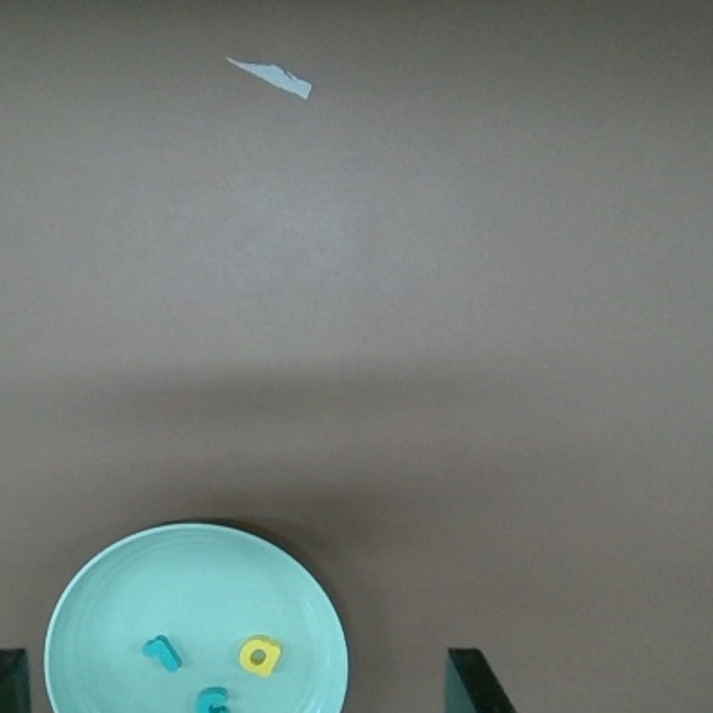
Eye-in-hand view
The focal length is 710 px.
> whats the distance to the glossy mint plate near (195, 653) from the gripper fingers
(in meters) Answer in a sentence.
Measured from the fingertips, the glossy mint plate near (195, 653) is 0.337 m away.
